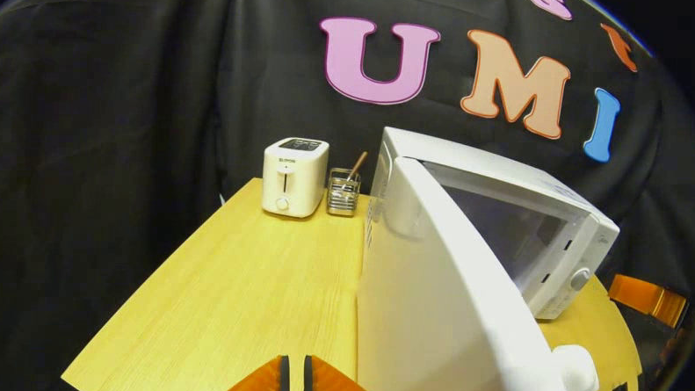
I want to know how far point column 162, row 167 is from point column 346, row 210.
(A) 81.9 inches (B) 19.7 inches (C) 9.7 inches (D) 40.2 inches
B
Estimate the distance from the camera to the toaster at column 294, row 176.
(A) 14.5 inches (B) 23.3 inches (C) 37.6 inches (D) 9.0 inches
B
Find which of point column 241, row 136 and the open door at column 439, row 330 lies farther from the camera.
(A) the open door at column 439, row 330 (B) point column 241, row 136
B
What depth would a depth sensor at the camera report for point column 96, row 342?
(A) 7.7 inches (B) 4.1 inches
A
